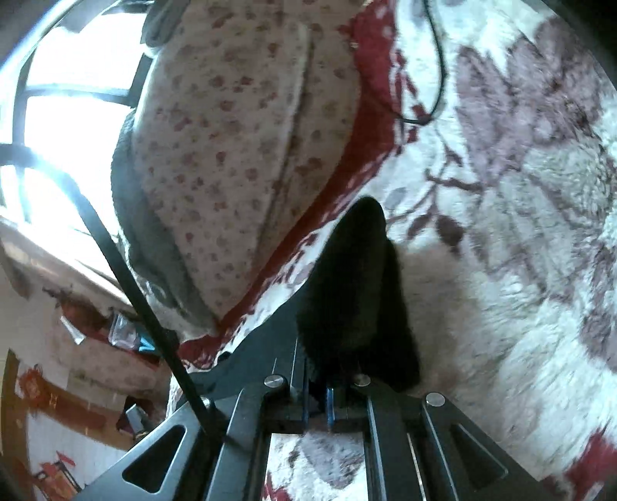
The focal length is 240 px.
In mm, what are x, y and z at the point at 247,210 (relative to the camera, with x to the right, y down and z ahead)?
(-129, -127, 459)

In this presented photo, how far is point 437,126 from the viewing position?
0.490 feet

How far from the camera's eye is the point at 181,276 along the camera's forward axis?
2.191 feet

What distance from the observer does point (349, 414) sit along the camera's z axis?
6.8 centimetres

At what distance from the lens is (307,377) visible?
8.9 cm

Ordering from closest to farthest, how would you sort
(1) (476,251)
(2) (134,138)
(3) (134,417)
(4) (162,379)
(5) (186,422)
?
(5) (186,422)
(1) (476,251)
(3) (134,417)
(2) (134,138)
(4) (162,379)

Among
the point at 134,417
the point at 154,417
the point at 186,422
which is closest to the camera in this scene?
the point at 186,422

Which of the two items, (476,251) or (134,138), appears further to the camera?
(134,138)

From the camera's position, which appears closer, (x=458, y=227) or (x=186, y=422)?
(x=186, y=422)

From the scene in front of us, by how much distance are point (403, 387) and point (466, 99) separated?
177 mm

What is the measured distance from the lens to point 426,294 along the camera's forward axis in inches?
5.11

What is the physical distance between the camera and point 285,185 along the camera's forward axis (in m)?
0.40

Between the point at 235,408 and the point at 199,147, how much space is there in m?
0.54

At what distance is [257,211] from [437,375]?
42.4 centimetres

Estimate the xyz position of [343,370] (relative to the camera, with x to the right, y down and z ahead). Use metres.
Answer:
(0.013, 0.039, 0.089)

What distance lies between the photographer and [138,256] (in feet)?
2.17

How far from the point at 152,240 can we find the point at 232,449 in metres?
0.76

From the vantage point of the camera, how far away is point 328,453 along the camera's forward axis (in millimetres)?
134

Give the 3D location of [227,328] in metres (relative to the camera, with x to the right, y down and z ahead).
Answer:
(-0.242, 0.163, 0.646)

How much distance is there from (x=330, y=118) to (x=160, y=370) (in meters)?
1.90

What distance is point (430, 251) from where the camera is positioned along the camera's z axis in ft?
0.45

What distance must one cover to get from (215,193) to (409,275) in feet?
1.57

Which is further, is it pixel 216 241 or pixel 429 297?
pixel 216 241
